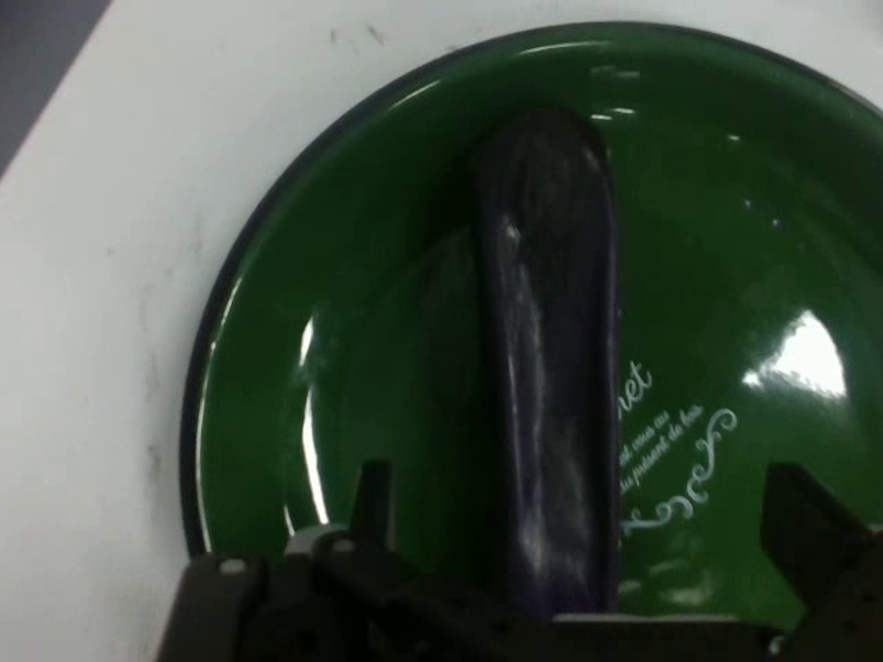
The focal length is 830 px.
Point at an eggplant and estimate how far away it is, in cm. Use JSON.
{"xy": [551, 359], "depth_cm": 21.4}
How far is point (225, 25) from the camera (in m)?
0.271
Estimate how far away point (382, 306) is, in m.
0.247
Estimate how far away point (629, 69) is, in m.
0.242
